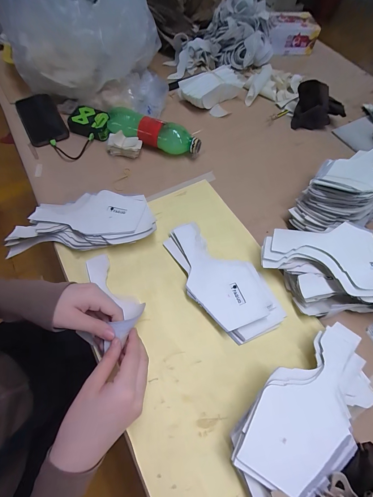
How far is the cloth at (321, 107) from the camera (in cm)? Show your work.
Edges: (292, 115), (346, 115)
Actual size ≈ 12.7 cm
Size in pixels = 346 − 292 = 54 px
Focal length ≈ 240 px
Depth = focal length × actual size ÷ size in pixels = 240 × 12.7 ÷ 54 = 56.4 cm
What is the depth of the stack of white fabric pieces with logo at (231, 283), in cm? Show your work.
Edges: (171, 231), (271, 330)
Actual size ≈ 22.8 cm
Size in pixels = √((271 − 171)² + (330 − 231)²) = 141 px
Depth = focal length × actual size ÷ size in pixels = 240 × 22.8 ÷ 141 = 38.8 cm
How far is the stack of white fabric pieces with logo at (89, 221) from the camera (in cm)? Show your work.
Edges: (4, 240), (152, 214)
Actual size ≈ 27.0 cm
Size in pixels = √((152 − 4)² + (240 − 214)²) = 150 px
Depth = focal length × actual size ÷ size in pixels = 240 × 27.0 ÷ 150 = 43.2 cm
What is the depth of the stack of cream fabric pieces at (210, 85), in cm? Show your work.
Edges: (183, 100), (239, 78)
Actual size ≈ 15.3 cm
Size in pixels = √((239 − 183)² + (100 − 78)²) = 60 px
Depth = focal length × actual size ÷ size in pixels = 240 × 15.3 ÷ 60 = 61.2 cm
